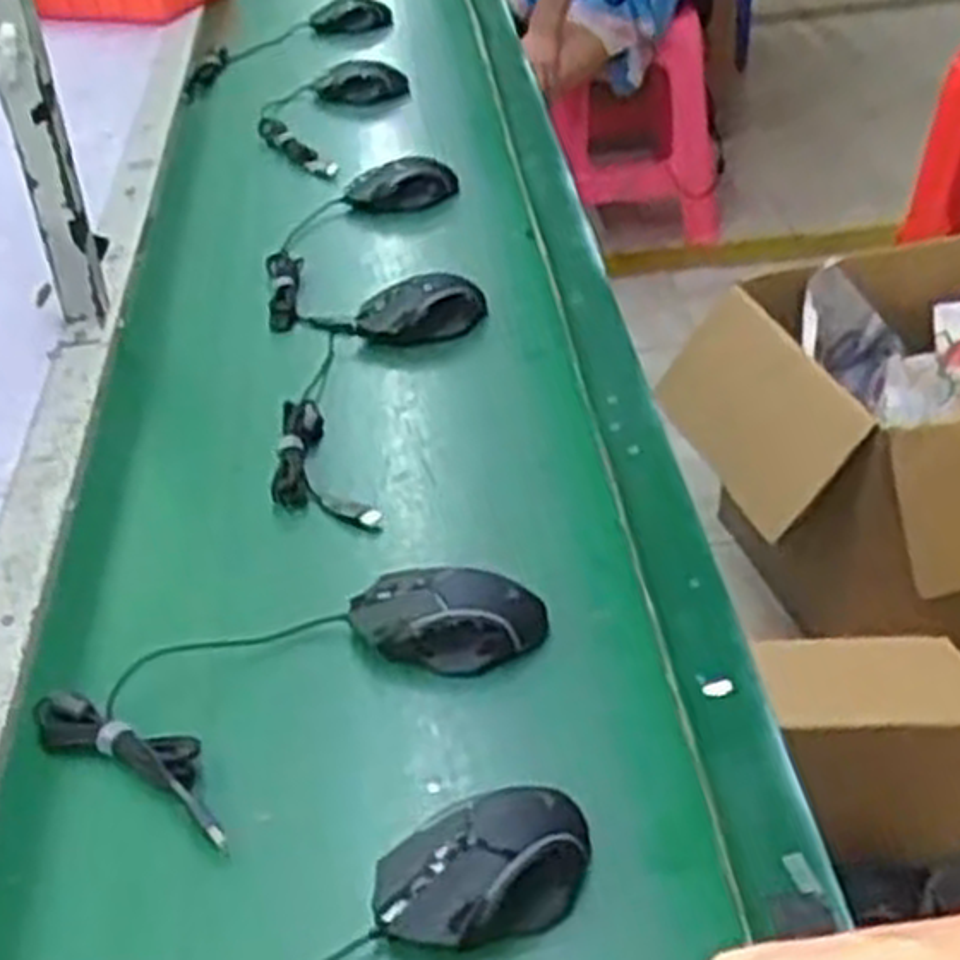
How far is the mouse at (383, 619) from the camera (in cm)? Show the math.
Edges: (130, 771), (543, 599)
Physical span ≈ 26.9 cm
Span in pixels = √((543 − 130)² + (771 − 599)²) = 447 px
Focal length ≈ 1300 px
Depth = focal length × physical span / span in pixels = 1300 × 26.9 / 447 = 78.2 cm
